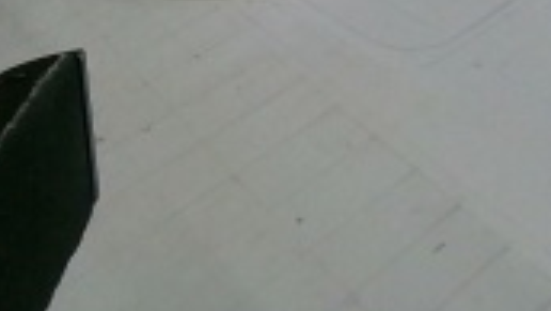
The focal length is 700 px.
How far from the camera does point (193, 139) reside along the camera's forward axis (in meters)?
0.253

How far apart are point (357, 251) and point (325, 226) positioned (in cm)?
1.4

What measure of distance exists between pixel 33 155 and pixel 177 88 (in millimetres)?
188

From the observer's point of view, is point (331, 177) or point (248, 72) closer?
point (331, 177)

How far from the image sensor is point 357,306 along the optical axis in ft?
0.686

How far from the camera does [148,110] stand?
26.4cm

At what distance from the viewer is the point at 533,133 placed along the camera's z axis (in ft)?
0.803

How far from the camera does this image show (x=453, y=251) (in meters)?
0.218

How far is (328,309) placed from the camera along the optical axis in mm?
209

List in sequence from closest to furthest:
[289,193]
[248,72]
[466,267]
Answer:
[466,267]
[289,193]
[248,72]

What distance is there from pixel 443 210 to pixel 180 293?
0.283 feet

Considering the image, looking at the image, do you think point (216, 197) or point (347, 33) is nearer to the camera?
point (216, 197)

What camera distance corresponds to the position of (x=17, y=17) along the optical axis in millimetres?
305

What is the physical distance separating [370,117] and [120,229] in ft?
0.315

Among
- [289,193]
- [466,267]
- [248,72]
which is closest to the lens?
[466,267]

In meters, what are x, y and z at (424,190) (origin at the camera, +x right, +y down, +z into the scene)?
(0.049, 0.011, 0.232)

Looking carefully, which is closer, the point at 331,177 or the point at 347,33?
the point at 331,177

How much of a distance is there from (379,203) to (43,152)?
157 mm

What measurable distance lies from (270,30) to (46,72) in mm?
204

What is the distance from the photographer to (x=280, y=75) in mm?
272

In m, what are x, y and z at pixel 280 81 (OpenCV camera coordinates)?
(0.002, -0.029, 0.269)

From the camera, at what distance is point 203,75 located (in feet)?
0.901

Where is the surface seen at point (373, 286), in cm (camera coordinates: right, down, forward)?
(2.9, 3.8, 21.3)
